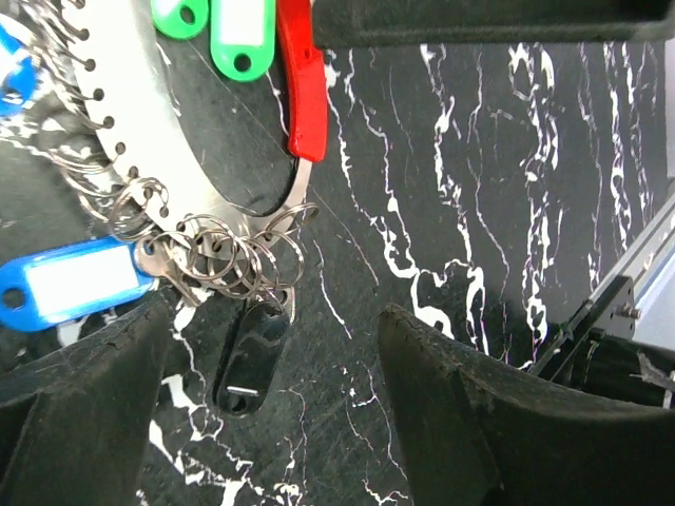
> To separate the black tag at (250, 355) from the blue tag at (56, 293) by inserting the gripper between them, on which side of the blue tag at (56, 293) does it enter in the image, left or right?
right
> Suppose the picture is spun 180°: on which side of the blue tag at (56, 293) does the black tag at (250, 355) land, left or right?
left
